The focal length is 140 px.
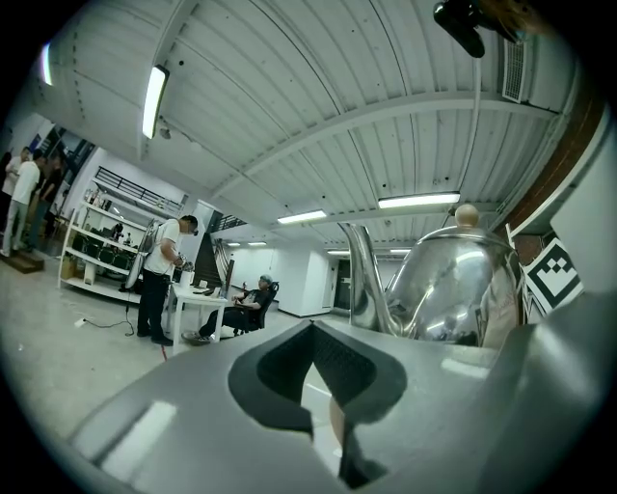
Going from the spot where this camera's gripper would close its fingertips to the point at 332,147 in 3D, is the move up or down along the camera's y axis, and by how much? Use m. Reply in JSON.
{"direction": "up", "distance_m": 1.384}

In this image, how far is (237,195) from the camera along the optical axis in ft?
10.497

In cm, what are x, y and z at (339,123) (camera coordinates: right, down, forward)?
(30.0, -125.1, 117.5)

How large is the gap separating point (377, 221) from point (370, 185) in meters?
1.338

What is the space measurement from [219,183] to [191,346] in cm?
310.6

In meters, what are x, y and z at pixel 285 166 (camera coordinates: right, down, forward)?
(-0.387, -1.323, 2.159)

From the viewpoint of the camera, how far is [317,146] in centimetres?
170.0

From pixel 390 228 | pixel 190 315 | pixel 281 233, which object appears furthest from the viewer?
pixel 281 233

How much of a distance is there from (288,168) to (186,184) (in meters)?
2.530

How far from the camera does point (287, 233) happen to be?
17.085 ft

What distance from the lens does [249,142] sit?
5.647 feet

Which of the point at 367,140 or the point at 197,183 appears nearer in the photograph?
the point at 367,140

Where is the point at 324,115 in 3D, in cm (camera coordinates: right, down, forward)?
(16.0, -145.7, 126.4)

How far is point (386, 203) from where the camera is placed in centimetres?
199.1

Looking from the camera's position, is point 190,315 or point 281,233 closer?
point 190,315

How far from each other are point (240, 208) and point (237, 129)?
2.534 metres

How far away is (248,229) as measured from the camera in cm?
523.9

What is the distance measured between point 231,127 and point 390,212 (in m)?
3.027

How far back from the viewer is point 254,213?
4065mm

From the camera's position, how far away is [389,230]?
362.5cm

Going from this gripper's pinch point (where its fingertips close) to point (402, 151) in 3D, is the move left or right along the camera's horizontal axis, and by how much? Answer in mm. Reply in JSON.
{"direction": "right", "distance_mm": 1178}

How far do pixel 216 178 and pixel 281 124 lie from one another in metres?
2.020

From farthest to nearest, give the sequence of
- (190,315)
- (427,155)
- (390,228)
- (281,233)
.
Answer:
1. (281,233)
2. (390,228)
3. (190,315)
4. (427,155)

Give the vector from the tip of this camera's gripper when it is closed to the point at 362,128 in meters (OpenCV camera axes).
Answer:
(0.591, -1.425, 1.233)

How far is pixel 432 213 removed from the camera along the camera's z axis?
7.168ft

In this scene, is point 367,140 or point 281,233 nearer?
point 367,140

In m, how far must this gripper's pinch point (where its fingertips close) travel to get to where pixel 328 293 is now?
5.944
